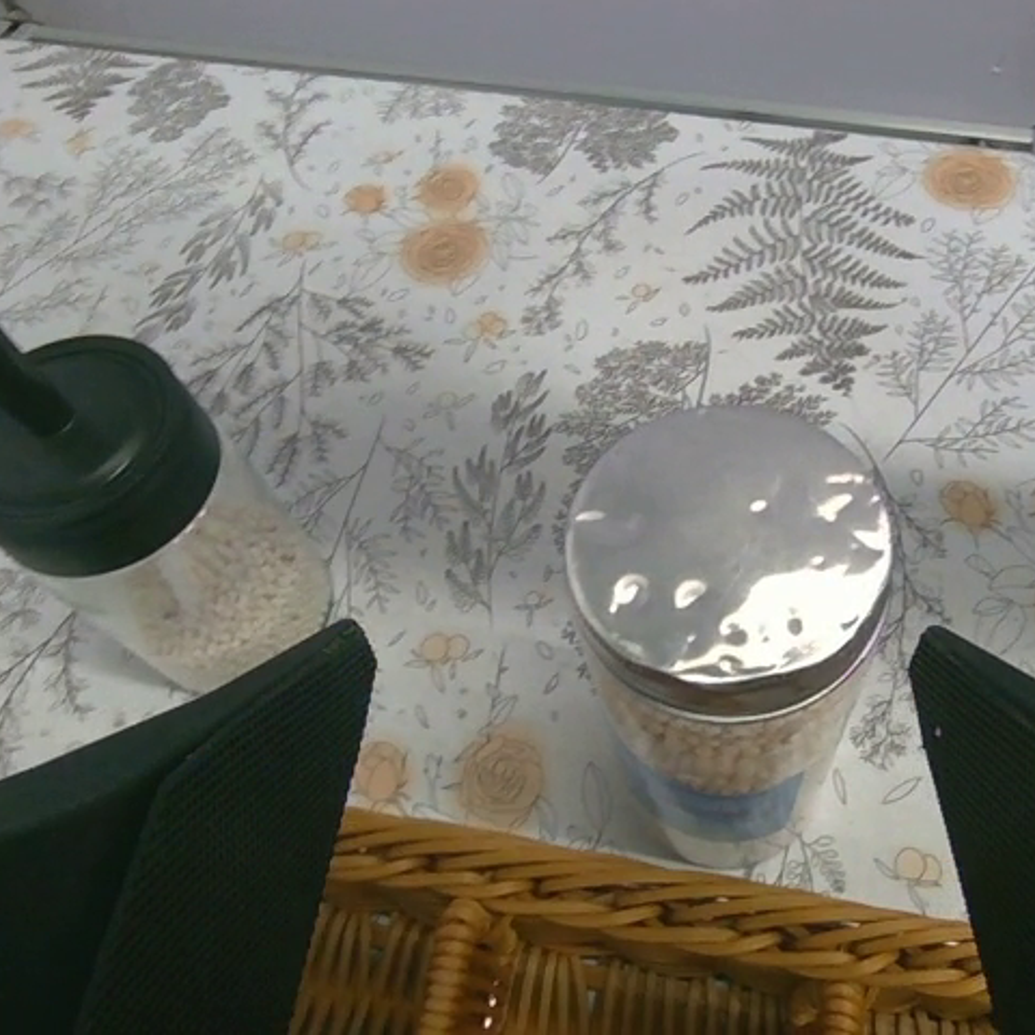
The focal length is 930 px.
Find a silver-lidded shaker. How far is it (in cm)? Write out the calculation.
Pixel: (732, 518)
Opposite edges: (575, 604), (862, 662)
Apparent span = √((862 - 575)² + (662 - 604)²) = 293 px
Physical span ≈ 4.9 cm
Distance = focal length · physical span / apparent span = 930 · 4.9 / 293 = 15.6 cm
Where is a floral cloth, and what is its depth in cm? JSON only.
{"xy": [447, 279], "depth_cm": 40.4}
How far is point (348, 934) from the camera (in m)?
0.260
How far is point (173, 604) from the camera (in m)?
0.260
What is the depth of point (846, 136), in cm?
43.8
